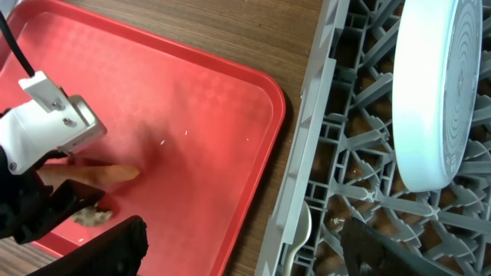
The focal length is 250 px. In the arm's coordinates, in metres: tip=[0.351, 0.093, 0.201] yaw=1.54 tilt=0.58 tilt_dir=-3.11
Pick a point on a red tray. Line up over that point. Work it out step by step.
Red tray: pixel (164, 91)
Spot straight below the gripper: (250, 193)
Error right in the picture ≈ -0.114 m
Error up in the picture ≈ 0.129 m
Picture right, in the arm's axes = (cos(yaw), sin(yaw)) = (cos(1.54), sin(1.54)) = (0.031, 1.000)
Picture up, in the arm's axes = (-sin(yaw), cos(yaw)) = (-1.000, 0.031)
Move = error right × picture right + error up × picture up = -0.114 × (0.031, 1.000) + 0.129 × (-1.000, 0.031) = (-0.133, -0.110) m
Goal = tip + move = (0.351, 0.093) + (-0.133, -0.110) = (0.218, -0.017) m
Distance to move = √((-0.133)² + (-0.110)²) = 0.173 m
Already lined up (within 0.02 m)? 0.173 ≥ 0.02, so no
